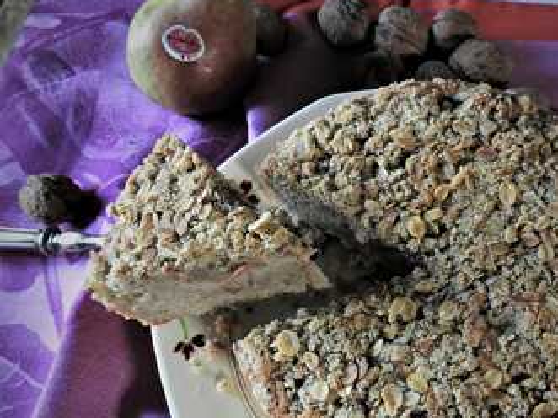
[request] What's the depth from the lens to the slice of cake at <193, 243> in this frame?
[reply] 542 mm
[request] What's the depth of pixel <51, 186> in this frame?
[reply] 632 mm
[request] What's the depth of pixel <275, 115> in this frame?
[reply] 640 mm
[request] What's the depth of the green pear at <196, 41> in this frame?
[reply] 612 mm
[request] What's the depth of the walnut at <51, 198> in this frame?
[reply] 630 mm
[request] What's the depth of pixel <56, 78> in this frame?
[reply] 688 mm
